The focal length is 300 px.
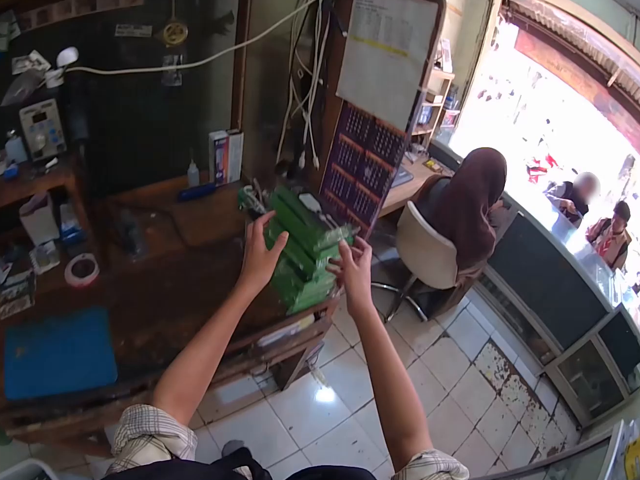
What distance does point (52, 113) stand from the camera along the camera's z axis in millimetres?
342

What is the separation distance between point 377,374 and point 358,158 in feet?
1.183

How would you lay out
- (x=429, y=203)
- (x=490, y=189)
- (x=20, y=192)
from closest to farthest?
(x=20, y=192), (x=490, y=189), (x=429, y=203)

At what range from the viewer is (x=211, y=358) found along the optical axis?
0.354 metres

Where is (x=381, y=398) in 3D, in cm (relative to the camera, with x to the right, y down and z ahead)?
(9.7, 22.3, 37.9)

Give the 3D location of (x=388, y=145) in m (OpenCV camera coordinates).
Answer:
(0.116, -0.151, 0.467)

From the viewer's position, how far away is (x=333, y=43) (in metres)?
0.438

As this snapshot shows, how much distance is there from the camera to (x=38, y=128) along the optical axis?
32.7 cm

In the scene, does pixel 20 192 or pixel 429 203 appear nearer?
pixel 20 192

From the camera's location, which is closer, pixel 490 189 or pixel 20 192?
pixel 20 192

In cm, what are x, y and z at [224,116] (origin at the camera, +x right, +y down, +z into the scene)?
(-27.6, -37.4, 81.5)

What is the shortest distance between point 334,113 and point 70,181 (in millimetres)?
509

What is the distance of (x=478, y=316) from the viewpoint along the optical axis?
185.9cm

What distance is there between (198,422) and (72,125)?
1152mm

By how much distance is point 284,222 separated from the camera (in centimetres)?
59.0

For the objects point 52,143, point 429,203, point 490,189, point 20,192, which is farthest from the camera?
point 429,203

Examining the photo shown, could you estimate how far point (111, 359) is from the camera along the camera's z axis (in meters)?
0.443

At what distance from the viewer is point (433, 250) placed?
1.203 metres

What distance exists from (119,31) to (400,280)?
1.805m

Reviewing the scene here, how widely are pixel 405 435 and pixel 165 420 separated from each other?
0.981 feet

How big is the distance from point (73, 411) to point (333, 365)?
1.159m

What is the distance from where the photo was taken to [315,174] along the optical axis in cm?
62.8
